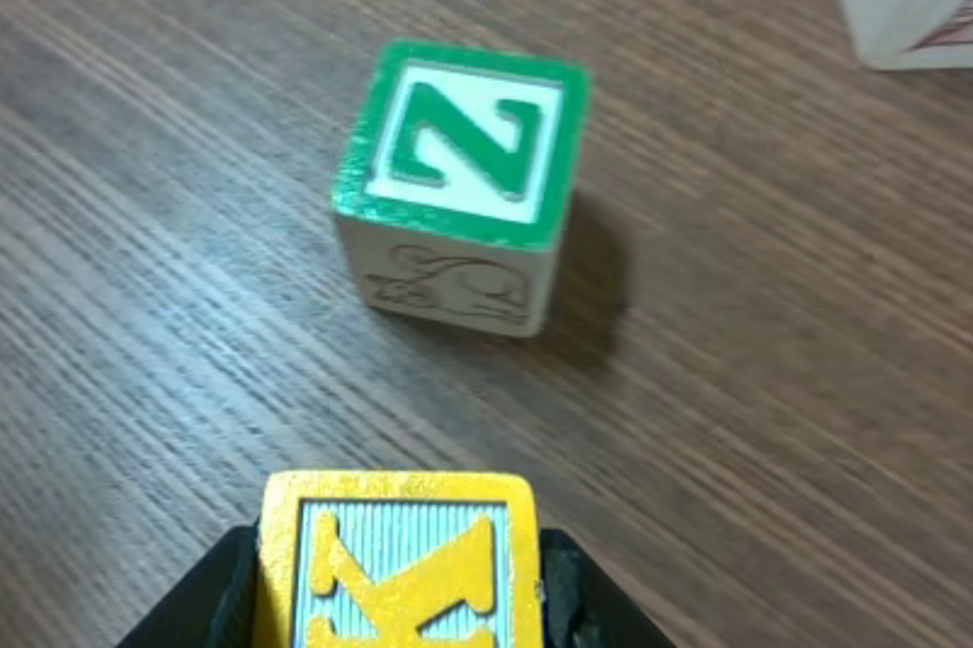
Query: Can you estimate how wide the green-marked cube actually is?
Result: 1.2 in.
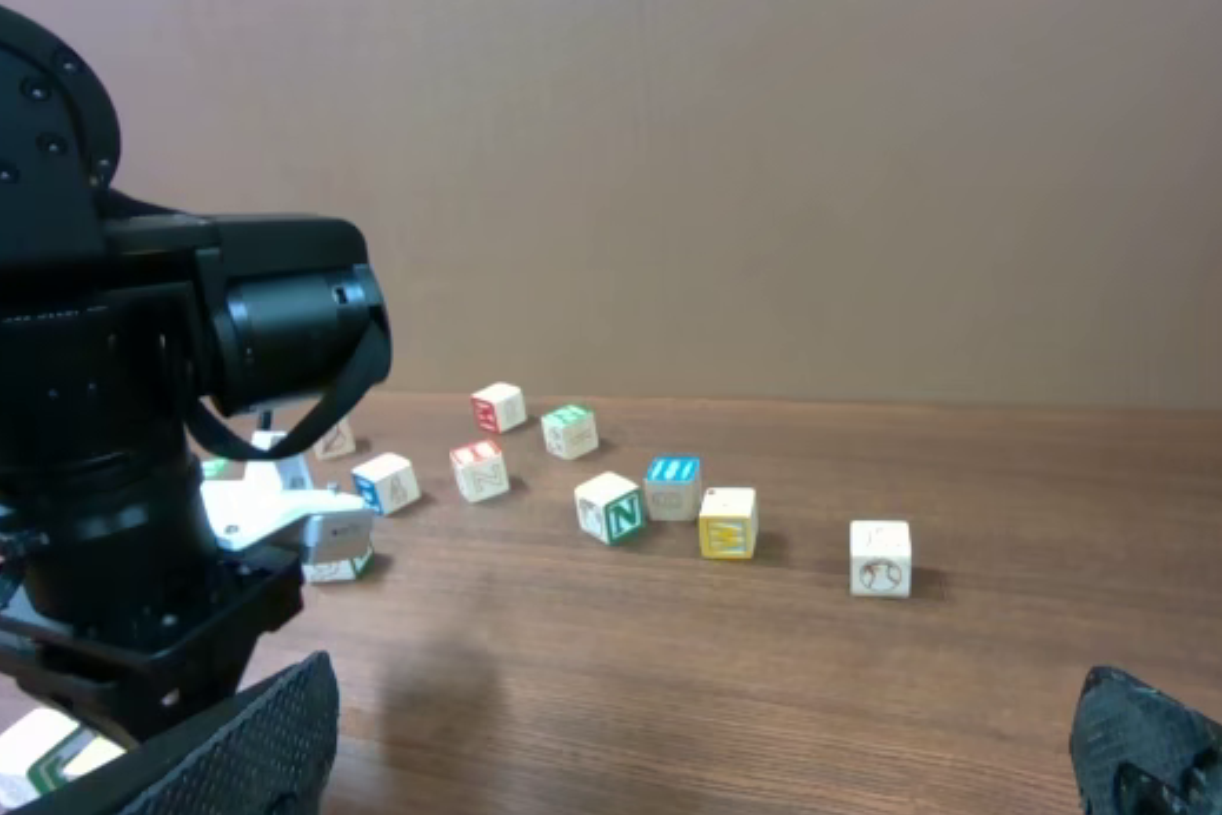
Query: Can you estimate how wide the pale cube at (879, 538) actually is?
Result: 1.2 in.
